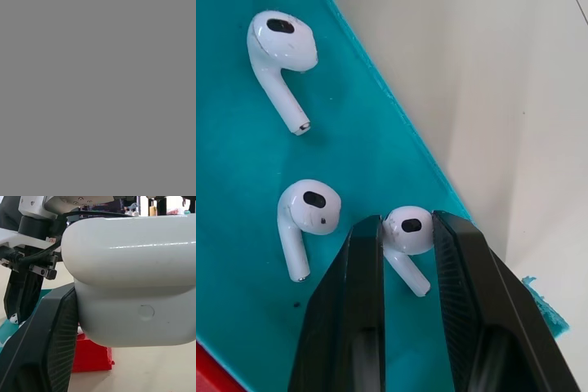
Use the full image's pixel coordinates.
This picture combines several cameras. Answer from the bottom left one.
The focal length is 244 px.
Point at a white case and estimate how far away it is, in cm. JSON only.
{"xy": [144, 281], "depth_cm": 7.5}
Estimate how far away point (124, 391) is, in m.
0.24
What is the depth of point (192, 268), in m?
0.07
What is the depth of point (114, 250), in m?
0.07
